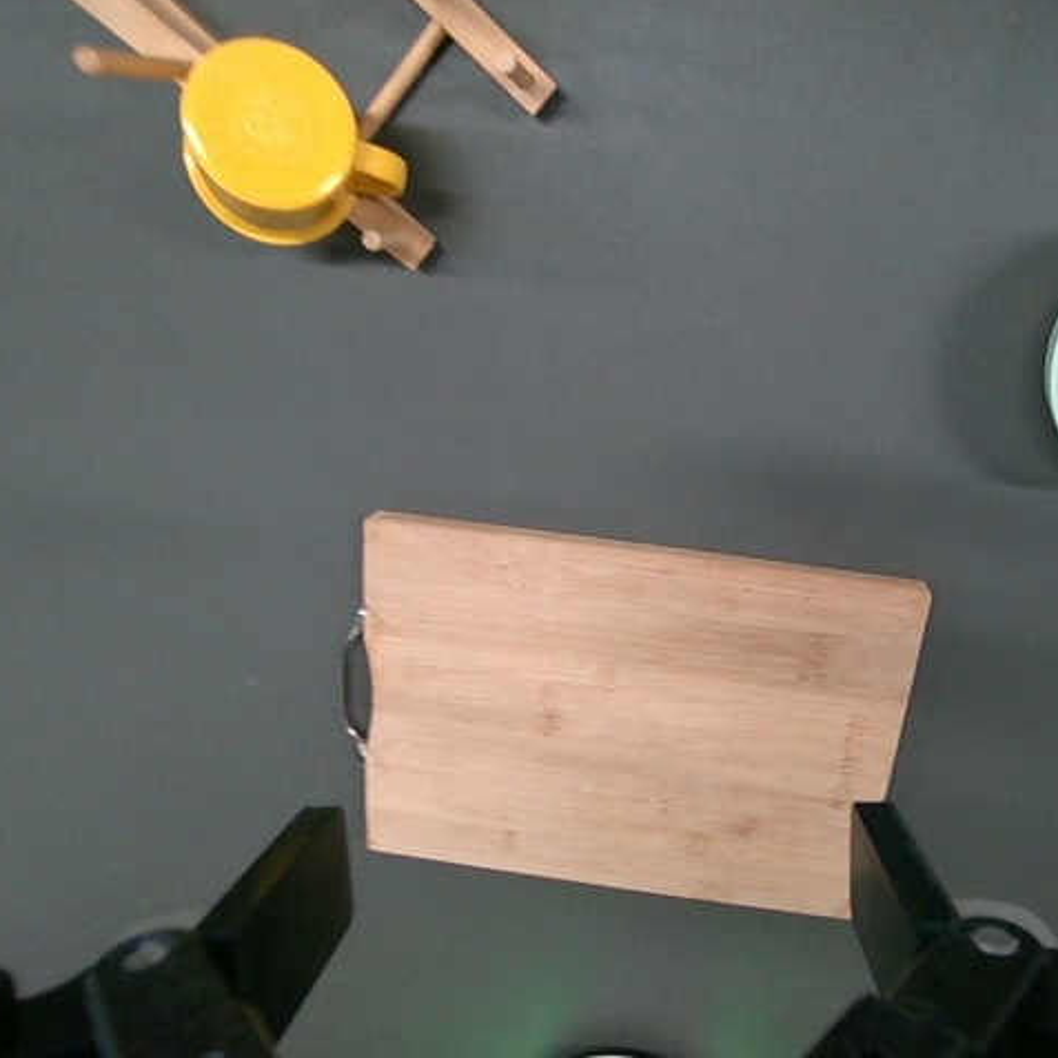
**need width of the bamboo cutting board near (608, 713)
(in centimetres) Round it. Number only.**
33

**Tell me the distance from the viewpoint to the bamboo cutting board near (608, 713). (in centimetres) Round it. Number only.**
53

